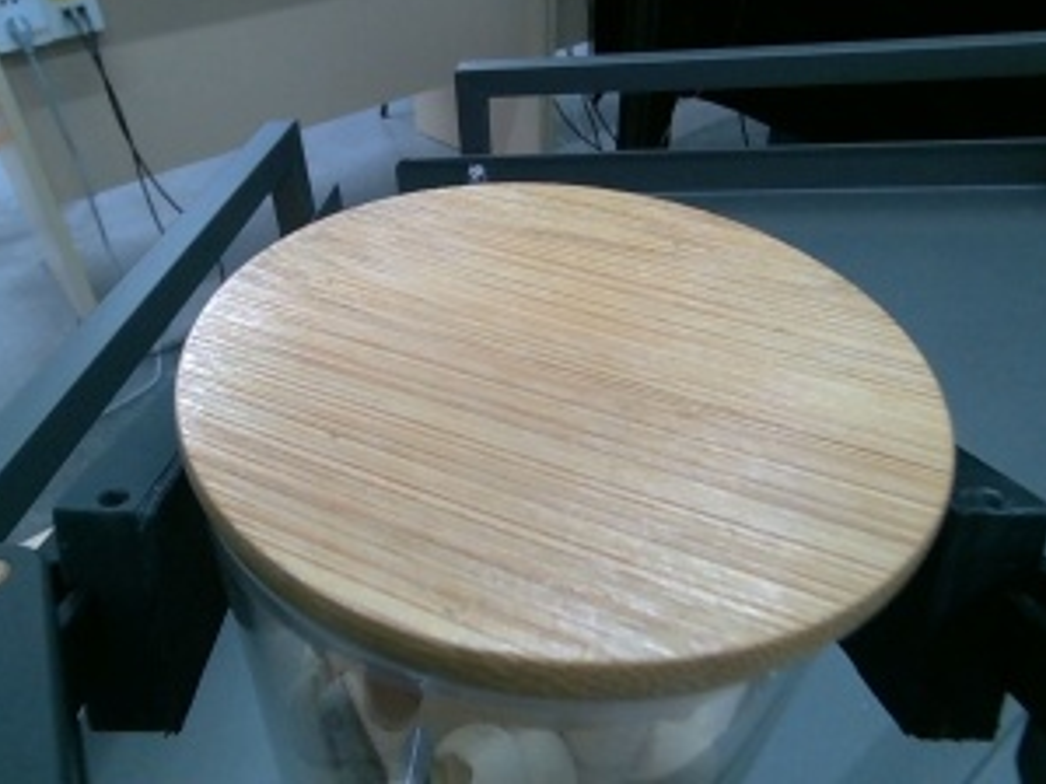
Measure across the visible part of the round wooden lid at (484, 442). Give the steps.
True span ≈ 6.7 cm
Edge pixels: (183, 442), (953, 442)
Span in pixels = 953 - 183 = 770 px
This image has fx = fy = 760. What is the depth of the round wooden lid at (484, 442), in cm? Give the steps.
Distance = focal length × true span / span in pixels = 760 × 6.7 / 770 = 6.6 cm
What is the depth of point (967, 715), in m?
0.072
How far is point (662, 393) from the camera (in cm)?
7.0
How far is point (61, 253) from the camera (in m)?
1.507
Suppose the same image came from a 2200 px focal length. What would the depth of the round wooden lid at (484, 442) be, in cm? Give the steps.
Distance = focal length × true span / span in pixels = 2200 × 6.7 / 770 = 19.1 cm
